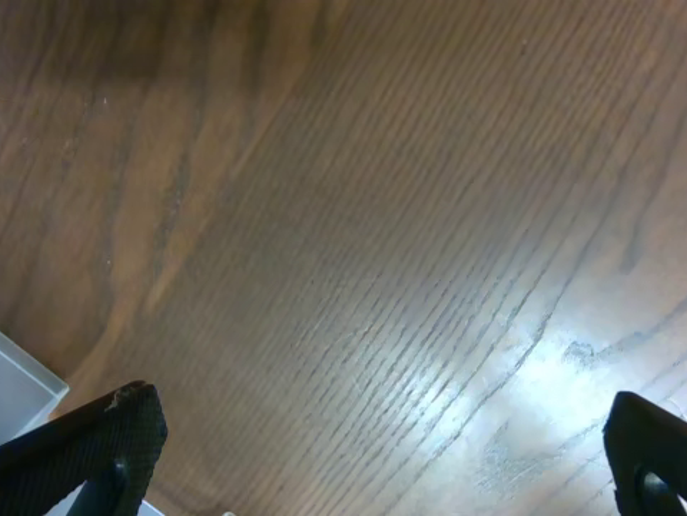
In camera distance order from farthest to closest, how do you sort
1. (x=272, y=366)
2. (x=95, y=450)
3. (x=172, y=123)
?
(x=272, y=366), (x=172, y=123), (x=95, y=450)

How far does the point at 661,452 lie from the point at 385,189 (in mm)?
155

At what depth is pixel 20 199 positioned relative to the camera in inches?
8.52

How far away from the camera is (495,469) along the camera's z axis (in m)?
0.248

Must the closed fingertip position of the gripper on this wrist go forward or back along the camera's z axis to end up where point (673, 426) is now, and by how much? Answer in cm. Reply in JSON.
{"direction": "back", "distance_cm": 2.3}

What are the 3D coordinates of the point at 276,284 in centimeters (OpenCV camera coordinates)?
(-3.1, 1.2, 22.4)

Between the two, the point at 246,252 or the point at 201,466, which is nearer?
the point at 246,252

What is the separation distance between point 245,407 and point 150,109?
0.148 m

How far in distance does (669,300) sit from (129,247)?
26.4 cm

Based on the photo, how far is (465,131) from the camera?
0.203 meters

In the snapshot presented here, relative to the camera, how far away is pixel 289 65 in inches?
7.81

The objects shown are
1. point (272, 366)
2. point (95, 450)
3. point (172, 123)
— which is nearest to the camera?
point (95, 450)

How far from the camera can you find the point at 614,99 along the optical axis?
0.650 feet

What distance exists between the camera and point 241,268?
0.222 metres

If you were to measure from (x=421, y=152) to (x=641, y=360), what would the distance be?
0.159 meters

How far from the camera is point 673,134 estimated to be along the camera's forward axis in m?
0.201

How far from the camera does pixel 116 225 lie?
21.8cm

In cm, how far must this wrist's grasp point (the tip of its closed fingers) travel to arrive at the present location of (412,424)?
15.9

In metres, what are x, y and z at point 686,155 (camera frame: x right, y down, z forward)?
(0.160, -0.048, 0.203)

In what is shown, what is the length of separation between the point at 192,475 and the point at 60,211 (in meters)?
0.148

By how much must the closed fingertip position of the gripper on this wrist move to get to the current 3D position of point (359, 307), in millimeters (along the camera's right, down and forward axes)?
(1, -11, 131)

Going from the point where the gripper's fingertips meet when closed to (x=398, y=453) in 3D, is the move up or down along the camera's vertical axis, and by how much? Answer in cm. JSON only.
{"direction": "down", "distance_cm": 7.0}

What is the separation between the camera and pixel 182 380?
23.8cm

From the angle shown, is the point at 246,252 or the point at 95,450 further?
the point at 246,252

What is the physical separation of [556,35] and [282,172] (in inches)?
5.23

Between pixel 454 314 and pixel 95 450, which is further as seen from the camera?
pixel 454 314

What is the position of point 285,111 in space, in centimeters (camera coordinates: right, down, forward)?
(-2.5, -6.4, 20.3)
